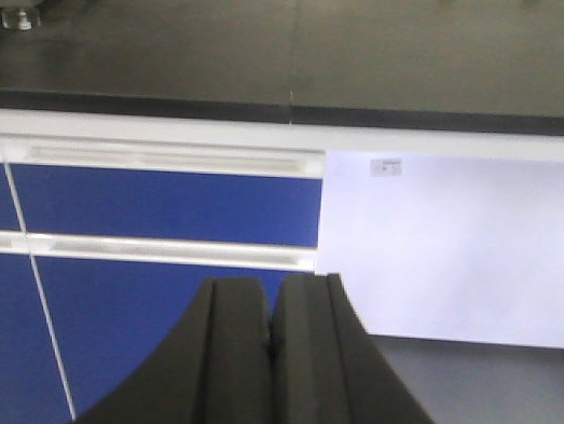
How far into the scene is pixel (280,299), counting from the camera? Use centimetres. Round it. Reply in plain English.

11 centimeters, roughly.

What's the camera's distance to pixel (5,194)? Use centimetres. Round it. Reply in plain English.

I'd say 68 centimeters.

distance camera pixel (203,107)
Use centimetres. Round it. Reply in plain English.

About 58 centimeters.

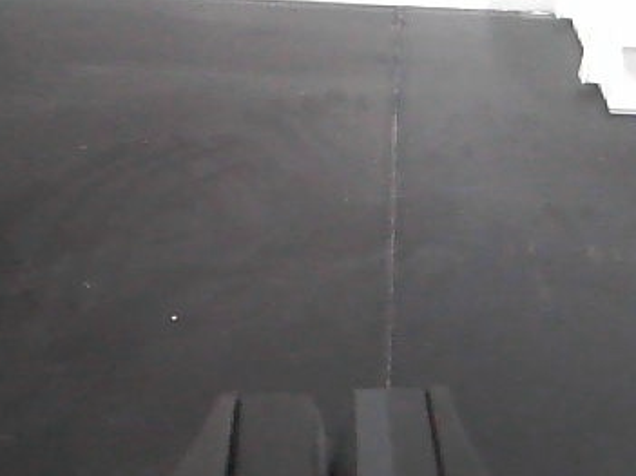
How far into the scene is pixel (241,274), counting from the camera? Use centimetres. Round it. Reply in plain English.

41 centimeters, roughly.

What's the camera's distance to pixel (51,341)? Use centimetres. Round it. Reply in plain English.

I'd say 37 centimeters.

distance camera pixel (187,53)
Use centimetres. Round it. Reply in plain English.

About 65 centimeters.

